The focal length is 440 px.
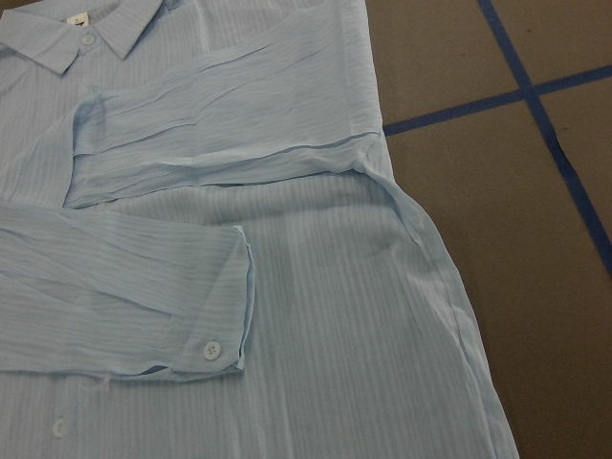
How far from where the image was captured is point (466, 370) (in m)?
0.27

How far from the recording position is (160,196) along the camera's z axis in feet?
1.18

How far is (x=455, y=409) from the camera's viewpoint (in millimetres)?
262

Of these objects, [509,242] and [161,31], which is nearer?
[509,242]

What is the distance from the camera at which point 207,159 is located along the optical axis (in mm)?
363

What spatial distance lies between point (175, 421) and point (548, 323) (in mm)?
247

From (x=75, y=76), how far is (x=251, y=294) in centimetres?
30.7

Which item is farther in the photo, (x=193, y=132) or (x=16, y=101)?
(x=16, y=101)

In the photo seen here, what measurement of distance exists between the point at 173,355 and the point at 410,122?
24.6cm

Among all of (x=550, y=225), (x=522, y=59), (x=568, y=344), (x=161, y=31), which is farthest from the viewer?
(x=161, y=31)

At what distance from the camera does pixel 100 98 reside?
42.1 centimetres

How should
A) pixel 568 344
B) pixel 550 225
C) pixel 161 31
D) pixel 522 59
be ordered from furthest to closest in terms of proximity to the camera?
pixel 161 31, pixel 522 59, pixel 550 225, pixel 568 344

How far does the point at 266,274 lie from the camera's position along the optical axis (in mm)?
320

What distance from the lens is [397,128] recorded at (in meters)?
0.35

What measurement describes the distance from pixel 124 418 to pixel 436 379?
209 millimetres

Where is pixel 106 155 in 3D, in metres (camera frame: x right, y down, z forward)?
(-0.178, -0.064, 0.392)

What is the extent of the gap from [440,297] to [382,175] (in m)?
0.09

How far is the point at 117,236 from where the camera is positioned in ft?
1.16

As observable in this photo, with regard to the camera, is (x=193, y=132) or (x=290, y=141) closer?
(x=290, y=141)

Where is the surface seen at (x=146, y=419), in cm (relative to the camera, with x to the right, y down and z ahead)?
(-10.8, 12.9, 29.7)

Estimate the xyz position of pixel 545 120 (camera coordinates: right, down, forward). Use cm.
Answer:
(17.5, -7.9, 32.4)

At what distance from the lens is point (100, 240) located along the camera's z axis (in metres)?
0.35

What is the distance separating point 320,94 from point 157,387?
25.7 centimetres
